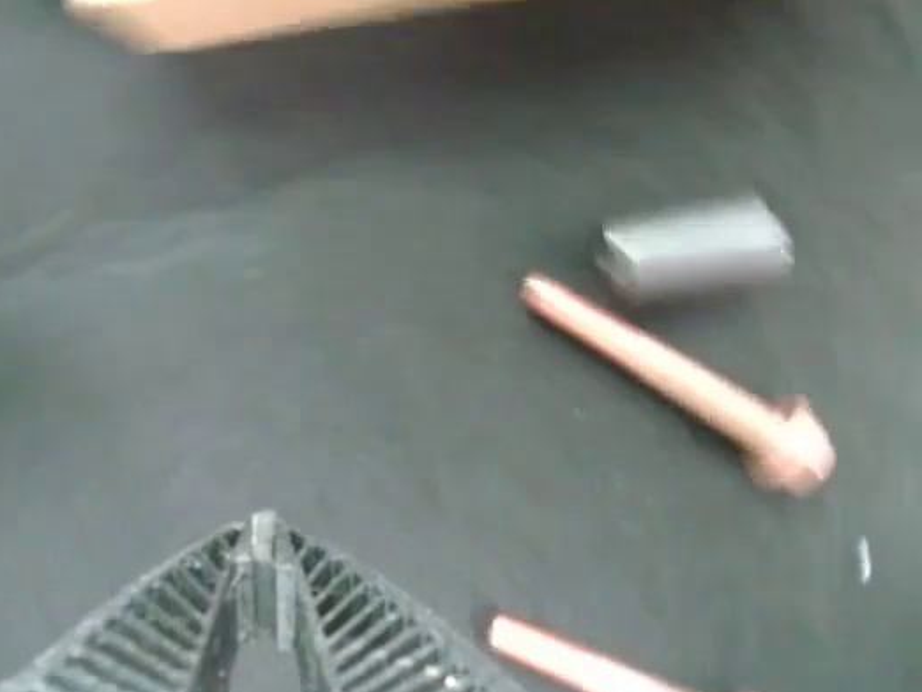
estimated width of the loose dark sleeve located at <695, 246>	2.1 centimetres
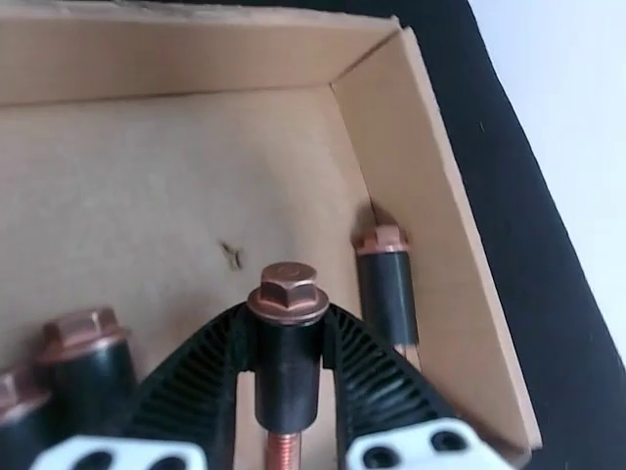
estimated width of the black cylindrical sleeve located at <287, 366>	1.7 centimetres
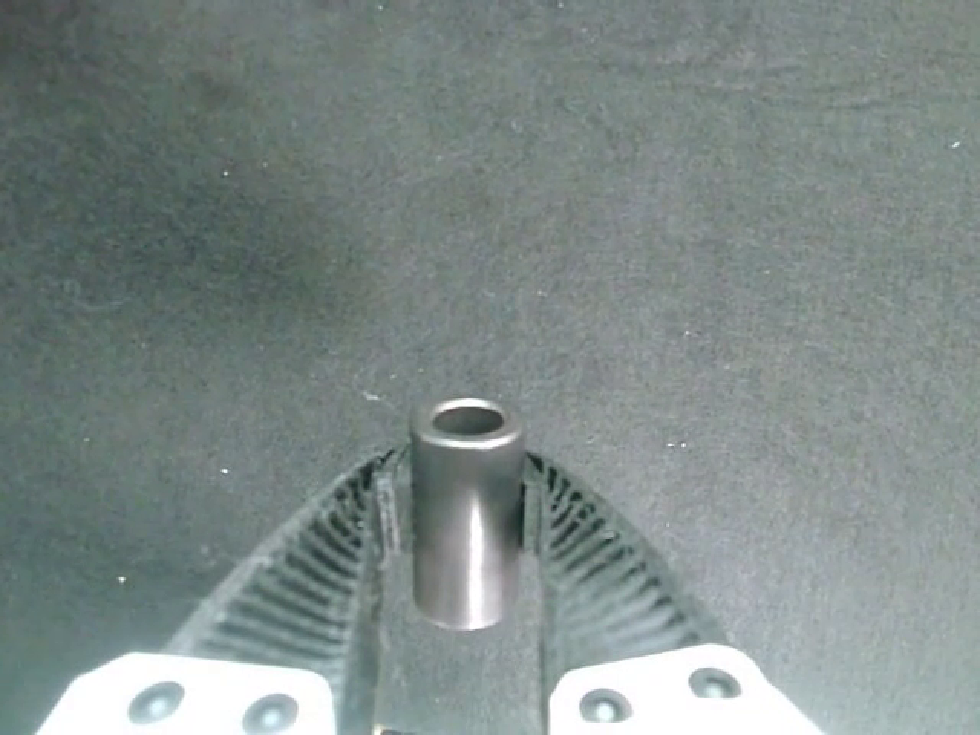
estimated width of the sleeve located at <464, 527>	2.0 centimetres
